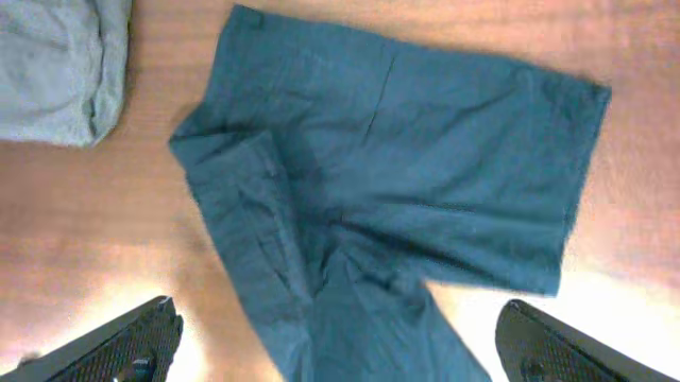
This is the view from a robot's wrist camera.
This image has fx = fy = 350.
how far do I still have to push forward to be even with the shorts at (393, 191)
33.5 centimetres
left or right of the gripper, the shorts at (393, 191)?
right
